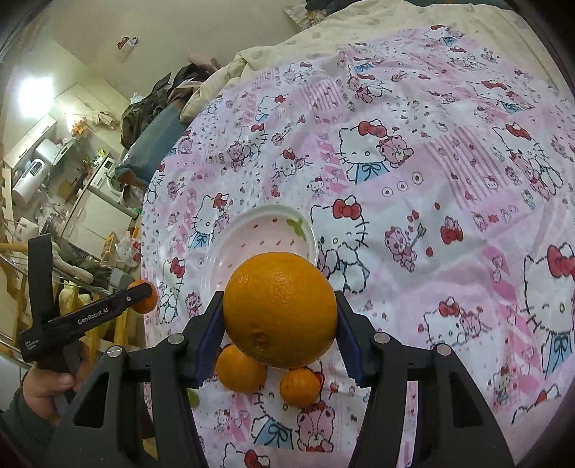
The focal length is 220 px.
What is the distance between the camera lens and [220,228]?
1.326ft

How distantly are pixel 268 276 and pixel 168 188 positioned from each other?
554 mm

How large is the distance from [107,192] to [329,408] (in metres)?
2.927

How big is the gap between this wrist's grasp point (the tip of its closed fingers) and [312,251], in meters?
0.150

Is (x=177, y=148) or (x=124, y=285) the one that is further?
(x=124, y=285)

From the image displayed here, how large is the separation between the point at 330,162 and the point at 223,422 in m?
0.419

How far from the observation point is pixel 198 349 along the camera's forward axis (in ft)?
0.224

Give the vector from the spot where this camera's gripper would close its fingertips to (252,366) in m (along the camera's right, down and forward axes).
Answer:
(-0.032, 0.108, 0.094)

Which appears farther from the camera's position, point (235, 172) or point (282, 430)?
point (235, 172)

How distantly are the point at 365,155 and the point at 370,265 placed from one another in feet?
0.569

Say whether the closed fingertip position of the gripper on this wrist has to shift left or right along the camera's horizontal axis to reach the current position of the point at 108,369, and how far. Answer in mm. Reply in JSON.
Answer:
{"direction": "left", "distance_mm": 57}

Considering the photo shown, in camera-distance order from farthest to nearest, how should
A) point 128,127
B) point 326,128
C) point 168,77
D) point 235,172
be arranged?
point 168,77, point 128,127, point 235,172, point 326,128

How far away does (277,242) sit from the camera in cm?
33.4

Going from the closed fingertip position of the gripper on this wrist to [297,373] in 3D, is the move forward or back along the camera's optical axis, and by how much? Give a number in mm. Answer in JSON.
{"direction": "forward", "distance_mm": 70}

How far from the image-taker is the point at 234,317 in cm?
9.2

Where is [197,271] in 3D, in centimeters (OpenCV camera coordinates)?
(-14.5, 5.7, 37.8)

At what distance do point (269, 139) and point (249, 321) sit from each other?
44.8 centimetres

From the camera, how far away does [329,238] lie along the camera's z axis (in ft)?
0.902

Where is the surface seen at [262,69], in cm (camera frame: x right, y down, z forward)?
(-6.1, -62.6, 64.1)

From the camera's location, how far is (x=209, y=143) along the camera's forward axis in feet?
1.890

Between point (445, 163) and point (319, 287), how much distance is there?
244 millimetres

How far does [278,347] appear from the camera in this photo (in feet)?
0.282

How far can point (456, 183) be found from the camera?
0.193 metres

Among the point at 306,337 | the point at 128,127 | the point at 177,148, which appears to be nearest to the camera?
the point at 306,337

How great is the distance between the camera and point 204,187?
488mm

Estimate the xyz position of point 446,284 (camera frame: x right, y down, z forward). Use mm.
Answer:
(174, 46, 178)

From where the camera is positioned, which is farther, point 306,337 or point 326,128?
point 326,128
